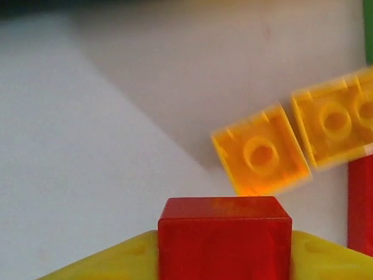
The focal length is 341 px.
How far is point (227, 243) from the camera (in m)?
0.076
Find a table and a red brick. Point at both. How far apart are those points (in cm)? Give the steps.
Table: pixel (56, 159), depth ≈ 15.3 cm
Red brick: pixel (224, 250), depth ≈ 7.6 cm
Offset across the image ≈ 7.6 cm
Depth offset = 15.3 - 7.6 = 7.7 cm
Straight-line distance = √(offset across the image² + depth offset²) = √(7.6² + 7.7²) = 10.8 cm
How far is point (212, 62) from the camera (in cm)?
16.0
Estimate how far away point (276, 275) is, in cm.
7.5
